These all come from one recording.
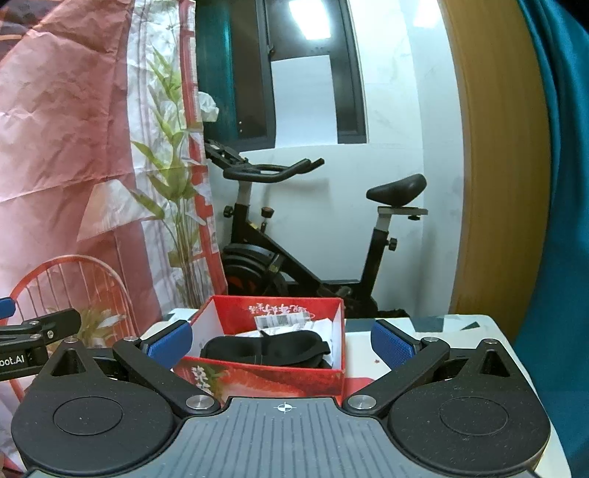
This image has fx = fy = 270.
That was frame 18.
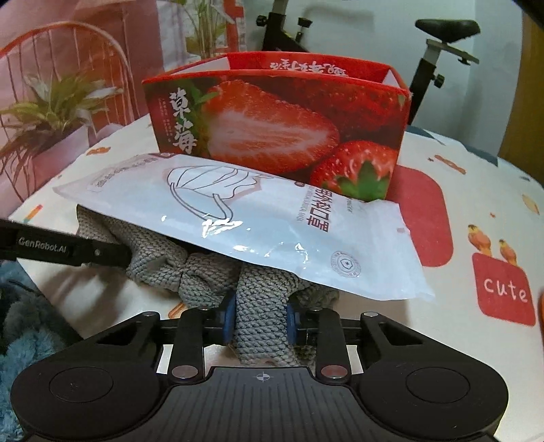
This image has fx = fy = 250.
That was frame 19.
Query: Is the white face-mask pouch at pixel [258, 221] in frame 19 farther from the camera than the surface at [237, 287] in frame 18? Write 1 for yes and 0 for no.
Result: 0
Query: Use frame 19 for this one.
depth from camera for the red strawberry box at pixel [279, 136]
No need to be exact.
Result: Approx. 240 mm
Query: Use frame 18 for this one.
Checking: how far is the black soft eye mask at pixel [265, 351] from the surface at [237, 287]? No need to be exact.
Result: Approx. 794 mm
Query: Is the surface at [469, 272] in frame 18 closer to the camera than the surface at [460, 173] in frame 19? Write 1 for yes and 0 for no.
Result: 0
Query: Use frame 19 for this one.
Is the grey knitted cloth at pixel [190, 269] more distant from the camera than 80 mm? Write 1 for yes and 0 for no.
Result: 1
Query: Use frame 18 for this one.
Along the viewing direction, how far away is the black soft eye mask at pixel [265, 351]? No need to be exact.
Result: Approx. 464 mm
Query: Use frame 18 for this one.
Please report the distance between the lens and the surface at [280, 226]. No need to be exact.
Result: Approx. 1394 mm
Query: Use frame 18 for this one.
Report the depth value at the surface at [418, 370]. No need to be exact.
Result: Approx. 67 mm
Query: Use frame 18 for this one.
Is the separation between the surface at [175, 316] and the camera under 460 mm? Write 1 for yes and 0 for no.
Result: 0
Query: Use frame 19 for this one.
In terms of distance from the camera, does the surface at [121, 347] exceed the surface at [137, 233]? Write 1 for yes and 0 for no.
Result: 0
